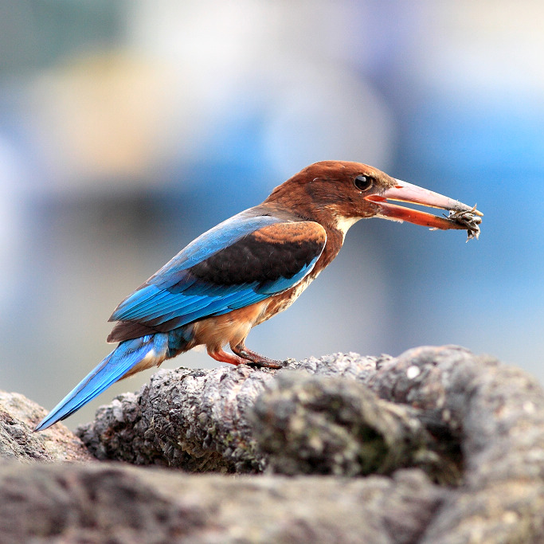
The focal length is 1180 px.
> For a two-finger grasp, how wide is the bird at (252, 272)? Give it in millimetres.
The real width of the bird at (252, 272) is roughly 86 millimeters.
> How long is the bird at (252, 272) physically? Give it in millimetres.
The span of the bird at (252, 272) along its longest direction is 250 millimeters.
